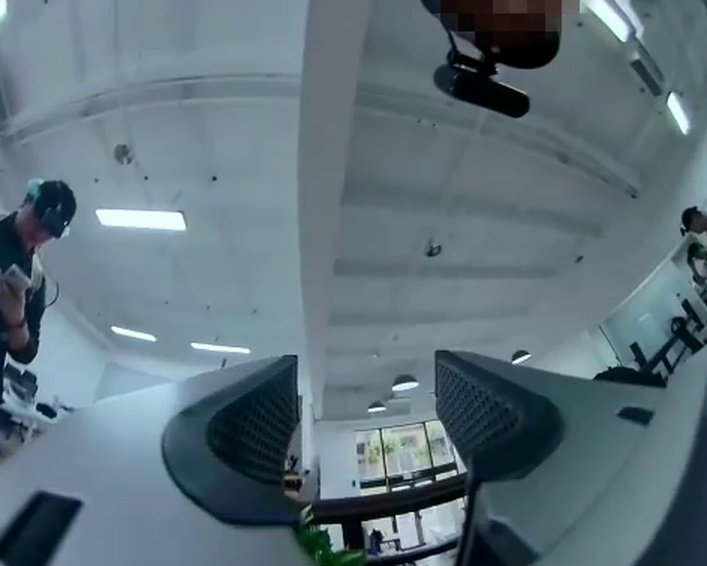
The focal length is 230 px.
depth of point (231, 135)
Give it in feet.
Point (231, 135) sits about 6.0 ft away.
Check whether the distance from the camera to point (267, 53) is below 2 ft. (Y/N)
N.
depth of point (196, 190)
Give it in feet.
The camera is 7.5 ft from point (196, 190).
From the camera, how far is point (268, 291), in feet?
Maybe 12.4 ft.
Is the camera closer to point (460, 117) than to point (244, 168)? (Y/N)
Y.
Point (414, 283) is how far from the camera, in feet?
The depth is 11.9 ft.
